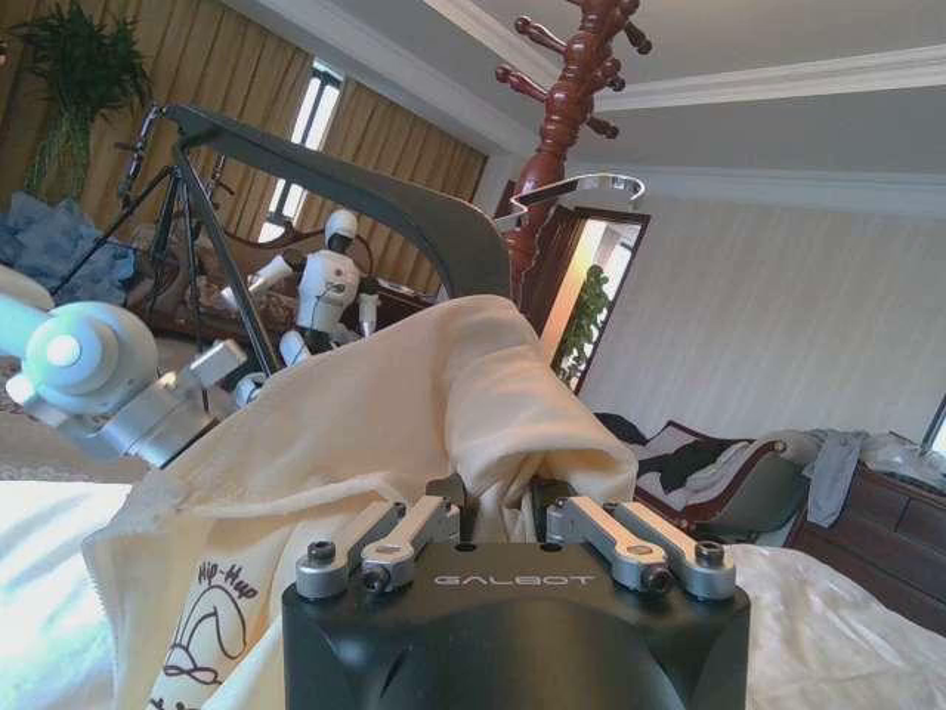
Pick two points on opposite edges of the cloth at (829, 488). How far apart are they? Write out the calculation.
Real span ~ 47.1 cm
Edge pixels: (824, 526), (838, 432)
Span in the image = sqrt((838 - 824)**2 + (526 - 432)**2) = 95 px
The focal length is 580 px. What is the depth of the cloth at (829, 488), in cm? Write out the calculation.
Distance = focal length * real span / span in the image = 580 * 47.1 / 95 = 287.6 cm
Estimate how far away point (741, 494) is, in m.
2.947
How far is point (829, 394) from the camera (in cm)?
336.4
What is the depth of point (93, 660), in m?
0.423
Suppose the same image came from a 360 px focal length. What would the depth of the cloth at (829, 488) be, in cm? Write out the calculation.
Distance = focal length * real span / span in the image = 360 * 47.1 / 95 = 178.5 cm
